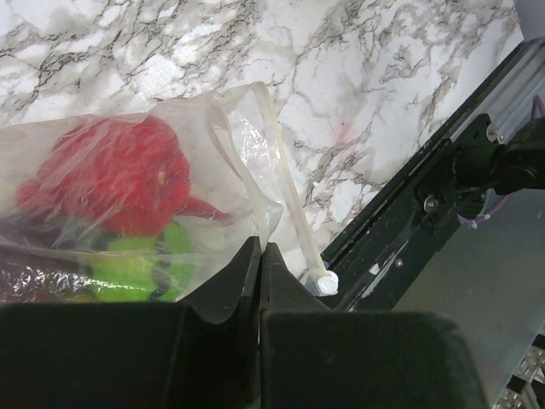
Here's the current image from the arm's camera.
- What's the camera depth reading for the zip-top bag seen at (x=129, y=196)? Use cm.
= 24.8
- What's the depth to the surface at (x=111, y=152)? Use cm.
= 25.5
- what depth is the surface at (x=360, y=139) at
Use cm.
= 41.9
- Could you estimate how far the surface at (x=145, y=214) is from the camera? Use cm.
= 25.1
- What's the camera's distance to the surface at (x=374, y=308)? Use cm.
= 45.8
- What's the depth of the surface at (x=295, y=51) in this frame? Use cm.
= 36.2
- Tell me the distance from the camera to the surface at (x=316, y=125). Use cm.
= 38.5
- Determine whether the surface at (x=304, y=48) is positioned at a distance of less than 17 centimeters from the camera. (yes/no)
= No
